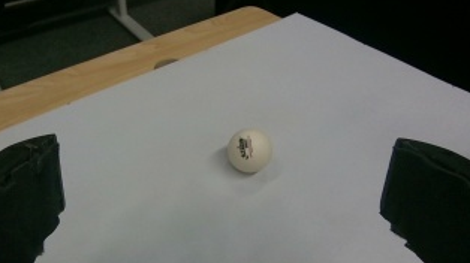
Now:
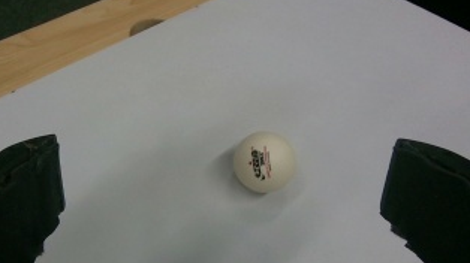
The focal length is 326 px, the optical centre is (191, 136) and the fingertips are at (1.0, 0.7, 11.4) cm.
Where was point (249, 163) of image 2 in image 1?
[237, 147]
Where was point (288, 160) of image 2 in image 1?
[265, 146]
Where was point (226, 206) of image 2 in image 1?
[219, 184]
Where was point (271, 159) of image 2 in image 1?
[253, 144]
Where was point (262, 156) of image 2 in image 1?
[246, 142]
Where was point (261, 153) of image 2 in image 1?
[245, 140]
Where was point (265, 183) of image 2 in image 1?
[249, 162]
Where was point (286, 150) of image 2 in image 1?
[265, 140]
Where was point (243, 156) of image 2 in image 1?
[233, 145]
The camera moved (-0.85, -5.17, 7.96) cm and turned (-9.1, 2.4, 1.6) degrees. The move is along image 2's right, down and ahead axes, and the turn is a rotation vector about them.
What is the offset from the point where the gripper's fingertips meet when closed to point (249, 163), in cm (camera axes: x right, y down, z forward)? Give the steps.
Same point in image 1: (237, 147)
Lens distortion: small
With the camera's turn undone = (237, 147) rotated by (9.1, -2.4, -1.6) degrees = (223, 94)
Disparity in y = 94 - 163 = -69 px
Pixels from centre = 94 - 136 = -42 px
Depth = (focal length * move down - pixels from centre * move ahead) / disparity = (326 * (-5.17) - (-42) * 7.96) / (-69) = (-1685.42 - (-334.32)) / (-69) = -1351.1 / (-69) = 19.6 cm
Right of the camera = (x - centre x) * depth / focal length = (249 - 191) * 19.6 / 326 = 3.5 cm
Down from the camera = (y - centre y) * depth / focal length = (163 - 136) * 19.6 / 326 = 1.6 cm
Offset = (right, down, depth) - fingertips = (3.5, 1.6, 19.6) - (1.0, 0.7, 11.4) = (2.5, 0.9, 8.2) cm
Between the fingers? no
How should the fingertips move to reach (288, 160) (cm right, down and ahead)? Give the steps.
Same point in image 1: (265, 146)
Lens distortion: small
With the camera's turn undone = (265, 146) rotated by (9.1, -2.4, -1.6) degrees = (251, 92)
Disparity in y = 92 - 160 = -68 px
Pixels from centre = 92 - 136 = -44 px
Depth = (focal length * move down - pixels from centre * move ahead) / disparity = (326 * (-5.17) - (-44) * 7.96) / (-68) = (-1685.42 - (-350.24)) / (-68) = -1335.18 / (-68) = 19.6 cm
Right of the camera = (x - centre x) * depth / focal length = (288 - 191) * 19.6 / 326 = 5.8 cm
Down from the camera = (y - centre y) * depth / focal length = (160 - 136) * 19.6 / 326 = 1.4 cm
Offset = (right, down, depth) - fingertips = (5.8, 1.4, 19.6) - (1.0, 0.7, 11.4) = (4.8, 0.7, 8.2) cm
Between the fingers? no
